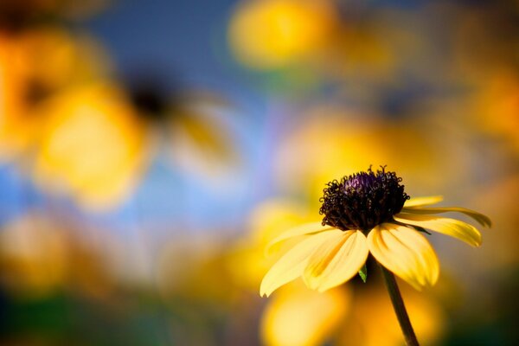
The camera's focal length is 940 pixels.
Question: Which is closer to the camera if you compare the yellow petal at [443, 227] and the flower disc florets at [362, 200]?
1: the yellow petal
2: the flower disc florets
Answer: 1

Question: what is distance of the yellow flower at [369, 232] to the camera
1: 7 inches
2: 13 inches
3: 27 inches
Answer: 1

Question: whether the spot at pixel [411, 274] is farther from the viewer than the spot at pixel [347, 204]
1: Yes
2: No
Answer: 2

Question: Estimate depth: the spot at pixel [331, 266].
1: 10 inches
2: 23 inches
3: 15 inches
4: 6 inches
Answer: 4

